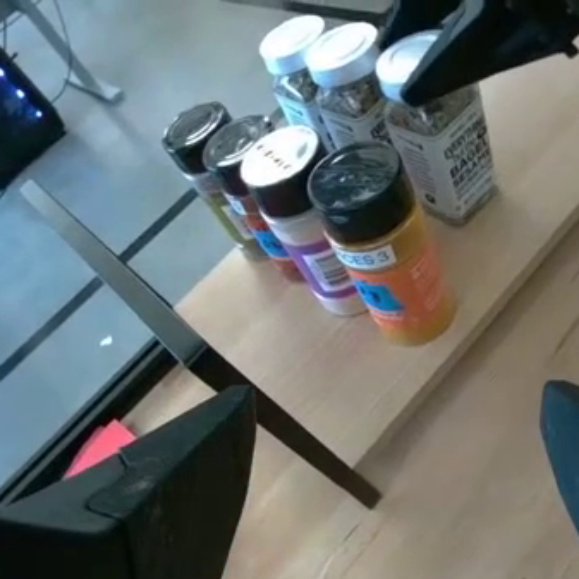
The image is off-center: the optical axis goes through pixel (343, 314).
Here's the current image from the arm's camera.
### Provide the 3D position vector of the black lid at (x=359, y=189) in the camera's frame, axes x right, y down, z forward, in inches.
(0.3, -2.1, 9.3)

